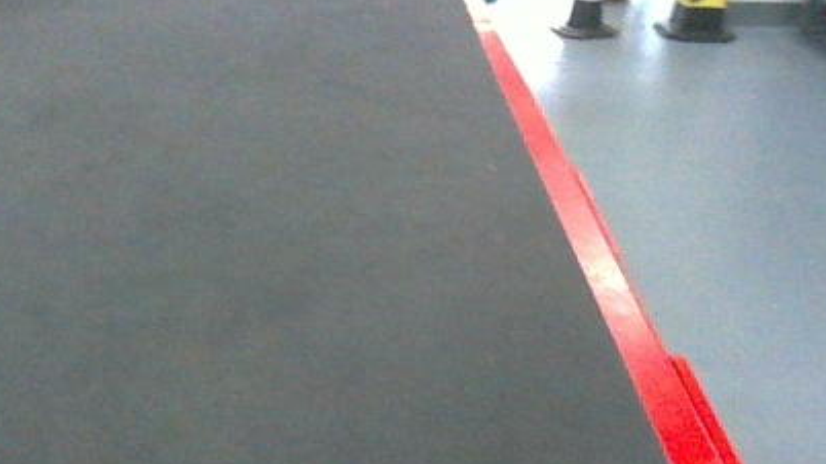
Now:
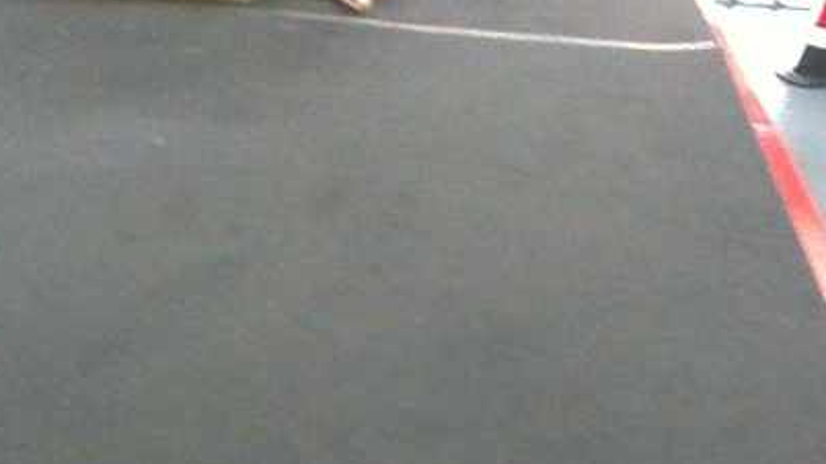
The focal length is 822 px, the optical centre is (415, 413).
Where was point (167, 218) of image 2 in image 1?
out of view
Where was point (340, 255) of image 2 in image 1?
[52, 158]
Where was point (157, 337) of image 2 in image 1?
out of view
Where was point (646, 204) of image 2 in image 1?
[367, 91]
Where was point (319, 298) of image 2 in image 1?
[27, 194]
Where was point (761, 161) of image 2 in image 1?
[478, 49]
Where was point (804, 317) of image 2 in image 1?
[508, 164]
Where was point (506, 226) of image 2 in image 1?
[227, 120]
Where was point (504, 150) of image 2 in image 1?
[230, 60]
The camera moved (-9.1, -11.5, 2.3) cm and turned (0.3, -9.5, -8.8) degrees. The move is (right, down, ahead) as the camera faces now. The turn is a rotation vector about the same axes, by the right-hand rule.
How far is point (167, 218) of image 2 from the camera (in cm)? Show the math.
Same point in image 1: out of view, so can't triangulate
Depth by eye ≈ 76.2 cm
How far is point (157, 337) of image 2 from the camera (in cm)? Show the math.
Same point in image 1: out of view, so can't triangulate
Depth by eye ≈ 61.7 cm
